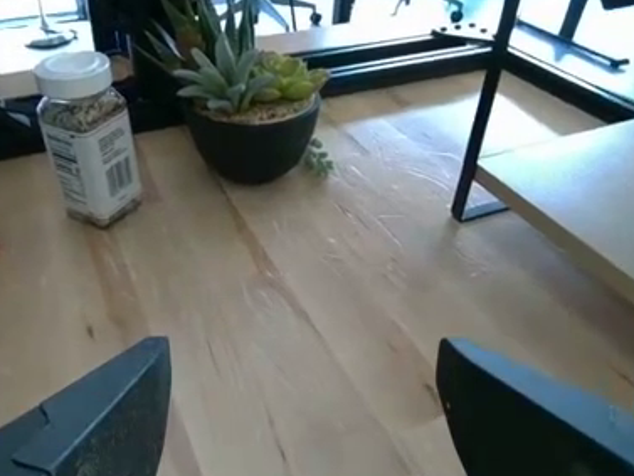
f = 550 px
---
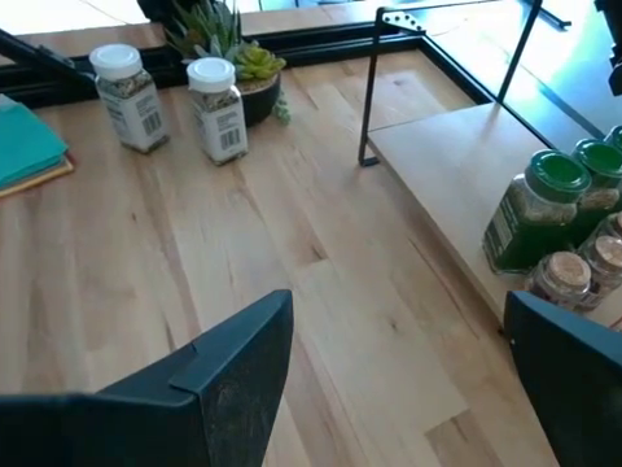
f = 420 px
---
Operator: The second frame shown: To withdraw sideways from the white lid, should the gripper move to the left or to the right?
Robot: Right.
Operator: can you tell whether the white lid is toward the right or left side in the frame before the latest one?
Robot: Left.
